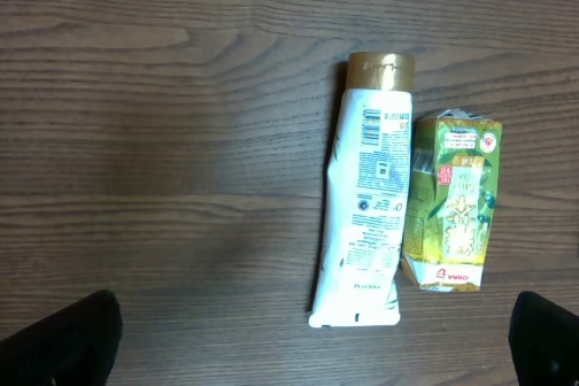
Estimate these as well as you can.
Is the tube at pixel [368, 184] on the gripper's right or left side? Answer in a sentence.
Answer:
Compared with the jaws, the tube at pixel [368, 184] is off to the right.
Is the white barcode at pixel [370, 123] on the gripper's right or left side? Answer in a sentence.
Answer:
Compared with the jaws, the white barcode at pixel [370, 123] is off to the right.
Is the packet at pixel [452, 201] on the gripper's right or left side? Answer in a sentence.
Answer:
Compared with the jaws, the packet at pixel [452, 201] is off to the right.
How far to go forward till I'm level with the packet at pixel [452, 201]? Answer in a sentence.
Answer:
To be level with the packet at pixel [452, 201], the gripper must still advance 15.7 centimeters.
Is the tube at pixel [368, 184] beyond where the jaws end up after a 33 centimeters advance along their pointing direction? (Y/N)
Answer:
N
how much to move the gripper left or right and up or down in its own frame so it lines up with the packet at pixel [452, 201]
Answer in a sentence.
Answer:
In the end effector's frame, pointing the fingers straight at the packet at pixel [452, 201] calls for a shift of 10.0 centimeters right and 5.5 centimeters down.
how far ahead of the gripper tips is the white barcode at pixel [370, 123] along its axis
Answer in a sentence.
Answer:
The fingertips would come level with the white barcode at pixel [370, 123] after a forward move of 17.9 centimeters.
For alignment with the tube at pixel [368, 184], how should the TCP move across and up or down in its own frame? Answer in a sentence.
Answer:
The alignment correction needed for the tube at pixel [368, 184] in the tool frame is 4.3 centimeters right and 4.9 centimeters down.
